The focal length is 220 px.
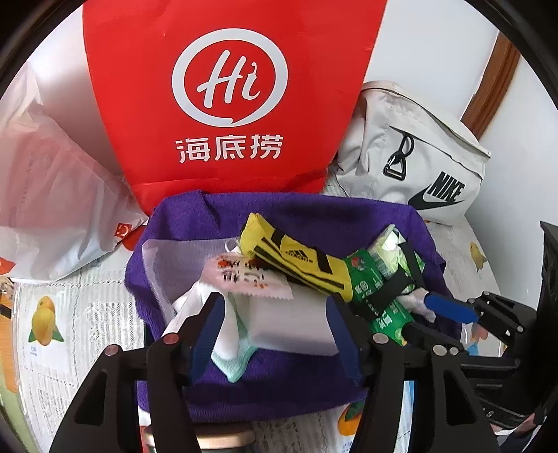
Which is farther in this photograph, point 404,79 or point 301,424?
point 404,79

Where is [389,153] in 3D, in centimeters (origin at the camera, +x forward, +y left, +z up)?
(23.0, -14.6, 11.4)

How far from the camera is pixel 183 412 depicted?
0.140 ft

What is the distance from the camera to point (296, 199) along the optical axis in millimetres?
232

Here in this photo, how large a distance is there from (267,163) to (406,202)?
8.14 inches

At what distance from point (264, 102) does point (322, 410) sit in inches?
9.71

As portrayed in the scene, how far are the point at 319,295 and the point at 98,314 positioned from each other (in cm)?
22.7

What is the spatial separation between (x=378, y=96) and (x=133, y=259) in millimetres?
327

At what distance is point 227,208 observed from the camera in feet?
0.719

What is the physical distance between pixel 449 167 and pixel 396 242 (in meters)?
0.156

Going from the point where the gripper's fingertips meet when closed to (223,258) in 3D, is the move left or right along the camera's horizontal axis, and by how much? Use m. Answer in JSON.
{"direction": "left", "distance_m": 0.042}

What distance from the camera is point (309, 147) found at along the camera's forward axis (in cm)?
19.1

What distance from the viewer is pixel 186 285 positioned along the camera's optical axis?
0.169m

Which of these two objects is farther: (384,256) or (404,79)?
(404,79)

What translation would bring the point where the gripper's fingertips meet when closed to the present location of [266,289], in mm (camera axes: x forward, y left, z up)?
(16, 6, 2)

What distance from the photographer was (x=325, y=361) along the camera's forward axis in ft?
0.580

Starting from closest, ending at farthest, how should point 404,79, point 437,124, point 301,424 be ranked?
point 301,424
point 437,124
point 404,79

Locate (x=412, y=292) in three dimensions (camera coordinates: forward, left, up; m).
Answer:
(0.202, -0.156, -0.057)

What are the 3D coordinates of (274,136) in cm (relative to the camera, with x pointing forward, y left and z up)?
(17.3, 0.1, 9.3)

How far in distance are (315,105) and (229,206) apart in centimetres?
13.2

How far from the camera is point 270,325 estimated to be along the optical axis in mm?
138

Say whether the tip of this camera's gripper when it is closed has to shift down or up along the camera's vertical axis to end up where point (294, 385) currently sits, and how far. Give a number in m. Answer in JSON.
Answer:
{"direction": "down", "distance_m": 0.094}

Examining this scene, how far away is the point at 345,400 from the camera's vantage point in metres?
0.133

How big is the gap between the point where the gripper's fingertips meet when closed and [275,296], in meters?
0.014

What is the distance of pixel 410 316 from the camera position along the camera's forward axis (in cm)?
19.4

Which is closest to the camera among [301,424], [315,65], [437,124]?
[315,65]

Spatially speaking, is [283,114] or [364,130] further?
[364,130]
